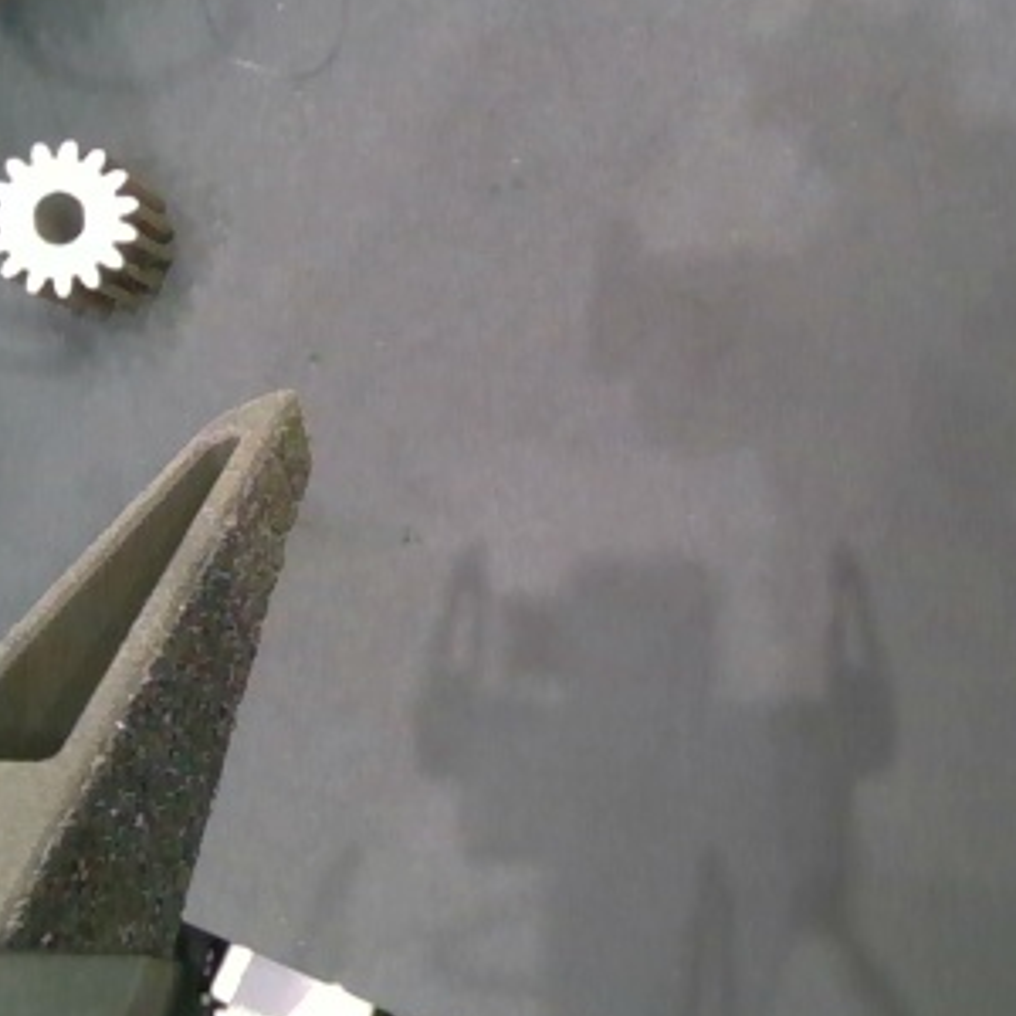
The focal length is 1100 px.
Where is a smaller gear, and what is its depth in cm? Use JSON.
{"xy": [82, 235], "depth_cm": 29.1}
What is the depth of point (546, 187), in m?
0.32
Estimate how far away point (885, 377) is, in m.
0.32
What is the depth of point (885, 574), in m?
0.31
